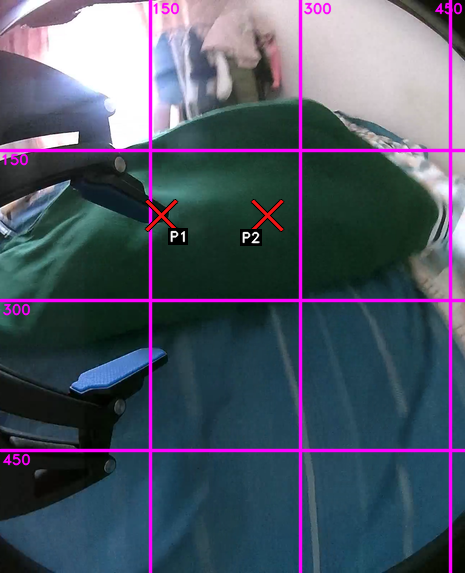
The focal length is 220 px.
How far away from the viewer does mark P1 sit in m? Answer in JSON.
{"estimate_m": 0.107}
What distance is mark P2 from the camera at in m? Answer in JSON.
{"estimate_m": 0.120}
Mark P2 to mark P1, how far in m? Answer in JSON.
{"estimate_m": 0.059}
